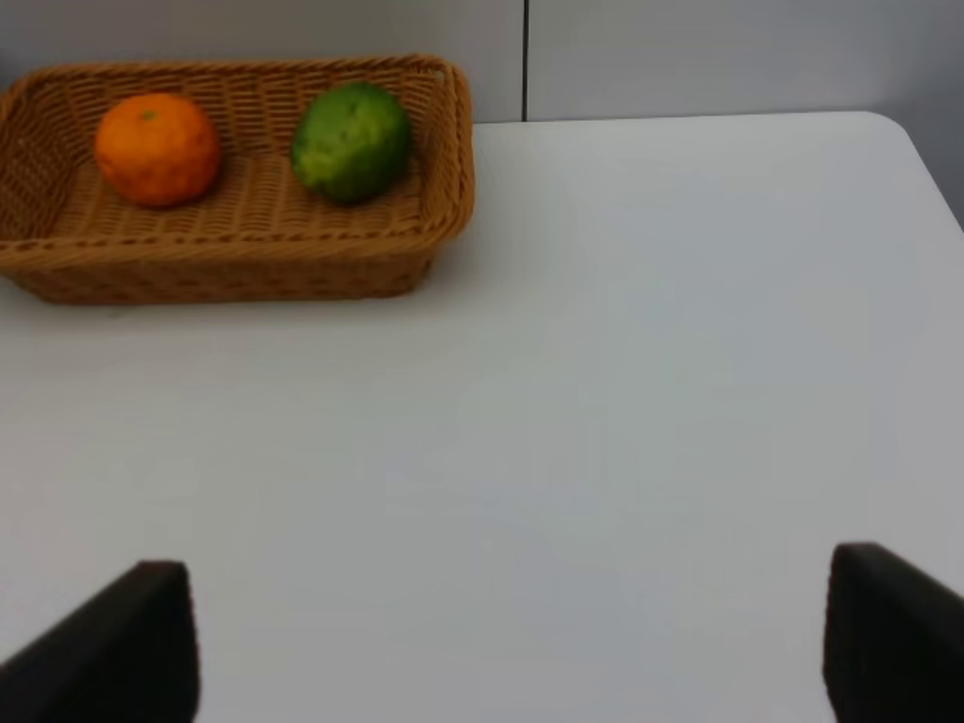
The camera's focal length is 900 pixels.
(1) How far is the tan basket @ (228, 256) from where the fingertips are? Use cm.
Solution: roughly 39.9 cm
